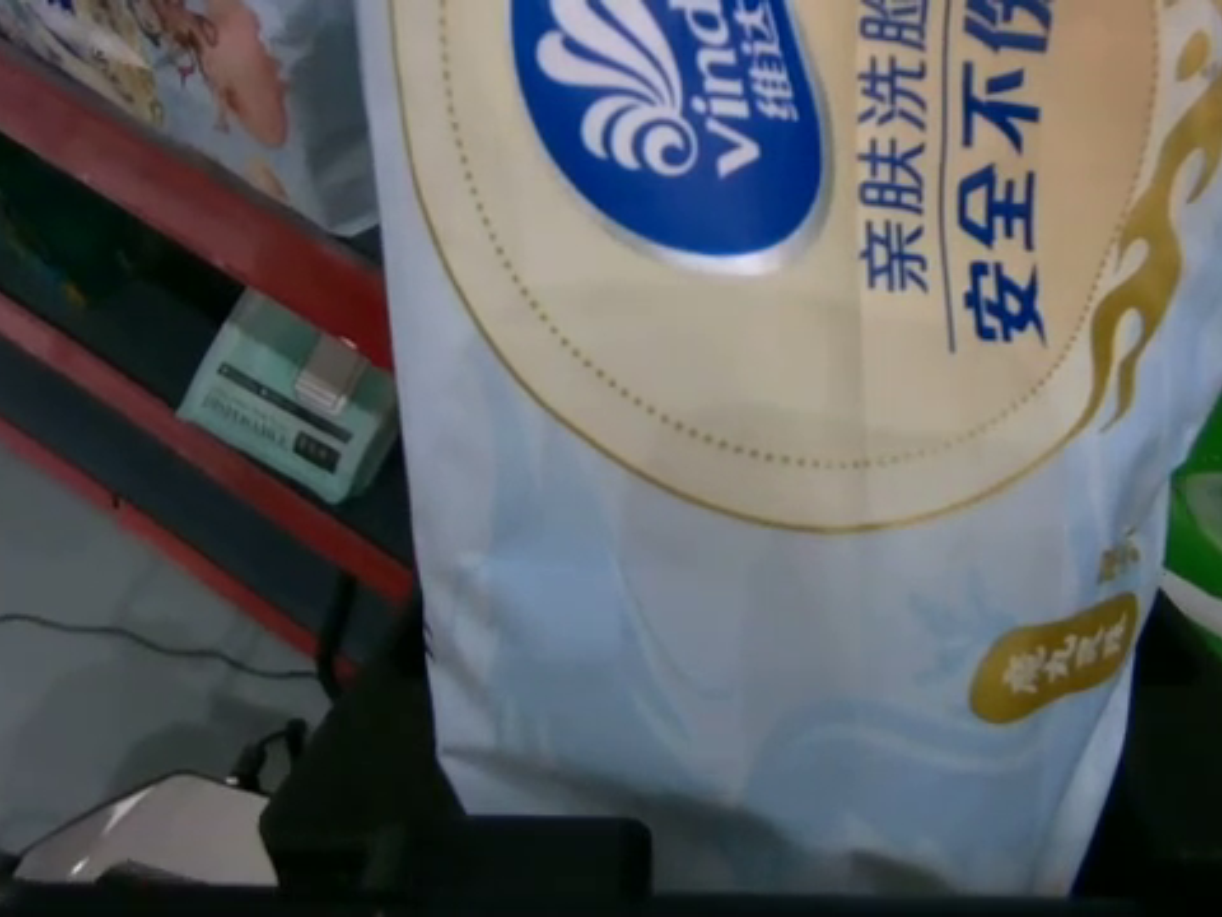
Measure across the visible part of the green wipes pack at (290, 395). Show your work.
Physical span ≈ 18.2 cm
Edges: (209, 349), (386, 450)
Span in the image = √((386 - 209)² + (450 - 349)²) = 204 px
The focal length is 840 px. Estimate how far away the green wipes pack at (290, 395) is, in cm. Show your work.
Depth = focal length · physical span / span in the image = 840 · 18.2 / 204 = 74.9 cm
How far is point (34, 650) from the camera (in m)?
1.23
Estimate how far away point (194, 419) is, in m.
0.76
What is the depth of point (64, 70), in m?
0.39
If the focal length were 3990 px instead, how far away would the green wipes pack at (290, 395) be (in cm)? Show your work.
Depth = focal length · physical span / span in the image = 3990 · 18.2 / 204 = 356.0 cm
